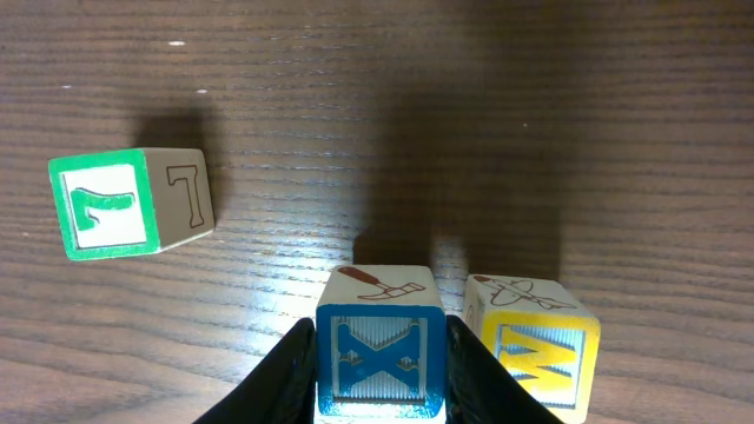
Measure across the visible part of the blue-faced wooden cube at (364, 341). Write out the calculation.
Actual size ≈ 2.9 cm
Opposite edges: (318, 341), (444, 341)
Size in the image = 444 - 318 = 126 px
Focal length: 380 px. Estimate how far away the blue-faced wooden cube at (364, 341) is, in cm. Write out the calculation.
Depth = focal length · actual size / size in the image = 380 · 2.9 / 126 = 8.7 cm
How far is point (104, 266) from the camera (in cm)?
14.2
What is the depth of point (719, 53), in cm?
11.1
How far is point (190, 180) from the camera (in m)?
0.12
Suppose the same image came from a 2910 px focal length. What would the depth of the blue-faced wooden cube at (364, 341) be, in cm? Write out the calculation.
Depth = focal length · actual size / size in the image = 2910 · 2.9 / 126 = 67.0 cm
